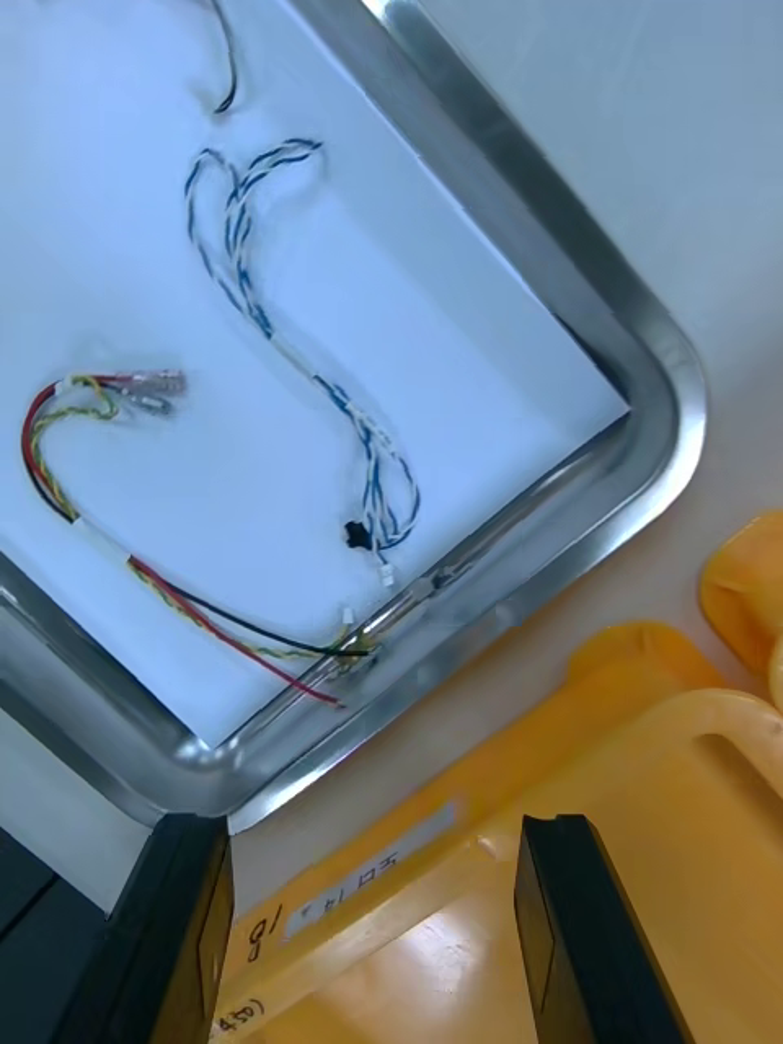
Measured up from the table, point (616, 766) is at 7 cm.
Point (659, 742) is 7 cm above the table.
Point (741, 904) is 0 cm above the table.
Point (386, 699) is 3 cm above the table.
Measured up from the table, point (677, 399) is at 3 cm.
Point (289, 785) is 3 cm above the table.
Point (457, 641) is 3 cm above the table.
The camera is 23 cm above the table.
